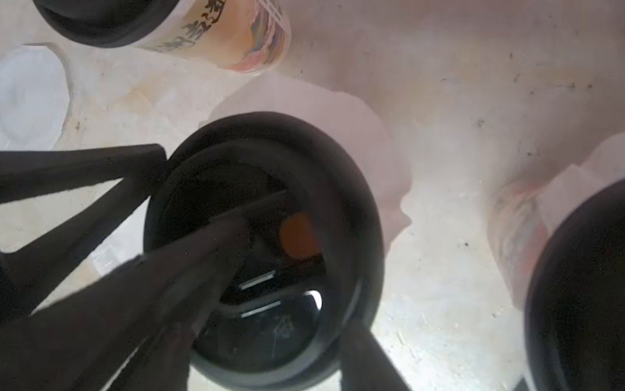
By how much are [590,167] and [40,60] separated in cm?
44.7

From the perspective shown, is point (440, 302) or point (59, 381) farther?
point (440, 302)

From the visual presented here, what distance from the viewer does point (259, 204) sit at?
0.13 meters

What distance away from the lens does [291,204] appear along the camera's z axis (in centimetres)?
12.5

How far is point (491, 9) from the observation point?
0.27m

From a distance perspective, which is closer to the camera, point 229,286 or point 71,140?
point 229,286

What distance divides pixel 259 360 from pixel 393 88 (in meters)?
0.22

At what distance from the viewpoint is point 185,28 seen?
0.559 feet

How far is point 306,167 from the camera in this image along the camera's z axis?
120mm

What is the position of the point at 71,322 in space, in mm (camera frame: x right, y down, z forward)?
(-48, 23, 76)

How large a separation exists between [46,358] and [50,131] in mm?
375

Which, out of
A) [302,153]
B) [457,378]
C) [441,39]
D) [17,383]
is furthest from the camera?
[457,378]

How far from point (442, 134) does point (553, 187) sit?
16.2 cm

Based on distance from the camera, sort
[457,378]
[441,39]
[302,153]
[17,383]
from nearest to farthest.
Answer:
1. [17,383]
2. [302,153]
3. [441,39]
4. [457,378]

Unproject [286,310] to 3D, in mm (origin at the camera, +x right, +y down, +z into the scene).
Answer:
(-9, 32, 129)

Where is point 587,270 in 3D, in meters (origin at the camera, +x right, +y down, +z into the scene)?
(0.069, 0.017, 0.116)

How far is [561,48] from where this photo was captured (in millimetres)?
268

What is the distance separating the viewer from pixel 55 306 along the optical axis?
7.8 cm

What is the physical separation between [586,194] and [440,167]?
0.558 feet

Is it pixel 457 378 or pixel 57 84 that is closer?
pixel 457 378

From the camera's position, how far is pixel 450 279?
0.30 m

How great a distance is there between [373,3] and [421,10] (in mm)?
35

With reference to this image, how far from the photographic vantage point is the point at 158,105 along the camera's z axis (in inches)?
13.26
